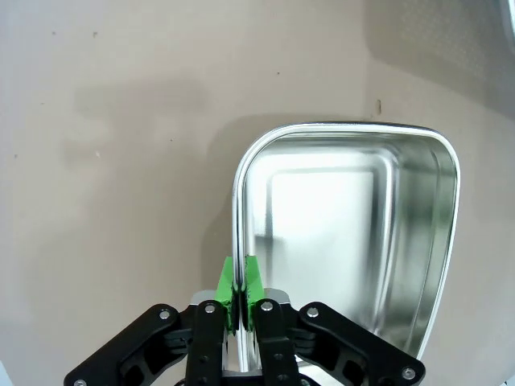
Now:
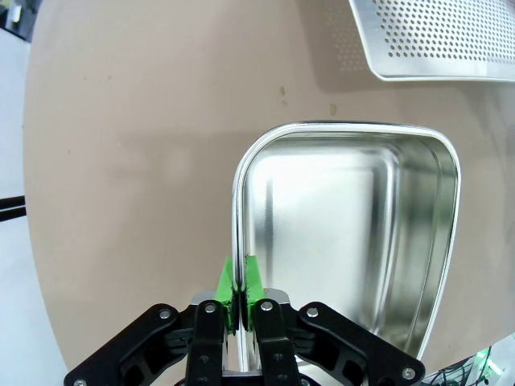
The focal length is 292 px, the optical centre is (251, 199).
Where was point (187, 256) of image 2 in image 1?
hidden
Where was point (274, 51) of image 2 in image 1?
[376, 42]
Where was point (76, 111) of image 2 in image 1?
[32, 86]
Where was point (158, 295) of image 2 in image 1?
hidden
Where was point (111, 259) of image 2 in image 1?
[83, 324]
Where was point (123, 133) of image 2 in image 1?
[108, 134]
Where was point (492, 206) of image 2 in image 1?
out of view
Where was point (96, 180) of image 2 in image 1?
[58, 209]
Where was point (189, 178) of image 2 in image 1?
[217, 226]
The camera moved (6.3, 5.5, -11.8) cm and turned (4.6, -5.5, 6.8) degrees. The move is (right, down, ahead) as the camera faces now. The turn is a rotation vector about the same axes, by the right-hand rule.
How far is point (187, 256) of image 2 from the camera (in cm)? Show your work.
In image 1: hidden, so can't triangulate
Depth ≈ 30.5 cm
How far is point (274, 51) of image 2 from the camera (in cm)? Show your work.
In image 1: (376, 42)
Lens distortion: too large to triangulate
Depth ≈ 28.4 cm
